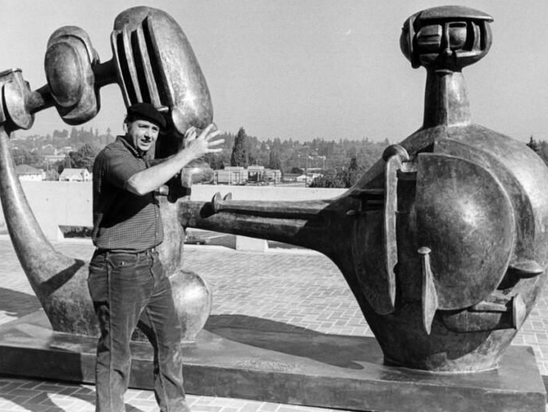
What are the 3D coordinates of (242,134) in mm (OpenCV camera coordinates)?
(-3172, -7088, 71307)

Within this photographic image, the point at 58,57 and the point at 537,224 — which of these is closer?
the point at 537,224

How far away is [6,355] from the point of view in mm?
5452

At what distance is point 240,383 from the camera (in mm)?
4928

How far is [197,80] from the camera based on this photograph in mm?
5598

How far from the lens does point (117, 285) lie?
4.03m

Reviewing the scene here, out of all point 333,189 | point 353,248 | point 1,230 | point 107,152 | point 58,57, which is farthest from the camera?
point 1,230

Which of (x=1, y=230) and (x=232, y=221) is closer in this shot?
(x=232, y=221)

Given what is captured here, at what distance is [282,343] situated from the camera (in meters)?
5.53

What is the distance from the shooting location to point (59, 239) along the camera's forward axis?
47.2ft

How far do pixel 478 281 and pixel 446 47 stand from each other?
5.08ft

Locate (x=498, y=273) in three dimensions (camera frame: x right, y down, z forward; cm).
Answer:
(137, 41, 439)

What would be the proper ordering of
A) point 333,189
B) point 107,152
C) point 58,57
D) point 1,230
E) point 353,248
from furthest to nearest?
point 1,230 > point 333,189 > point 58,57 > point 353,248 > point 107,152

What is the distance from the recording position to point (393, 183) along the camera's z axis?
452 centimetres

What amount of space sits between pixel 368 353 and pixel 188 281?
148 centimetres

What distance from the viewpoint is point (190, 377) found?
503 centimetres

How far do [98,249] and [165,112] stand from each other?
159 centimetres

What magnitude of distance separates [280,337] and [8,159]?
2.73 m

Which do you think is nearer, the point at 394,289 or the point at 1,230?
the point at 394,289

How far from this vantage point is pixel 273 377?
4.85 m

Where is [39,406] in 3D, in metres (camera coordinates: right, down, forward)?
(-1.59, 1.36, 4.86)

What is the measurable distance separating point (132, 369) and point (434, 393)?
214cm

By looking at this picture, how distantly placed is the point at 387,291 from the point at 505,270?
28.9 inches
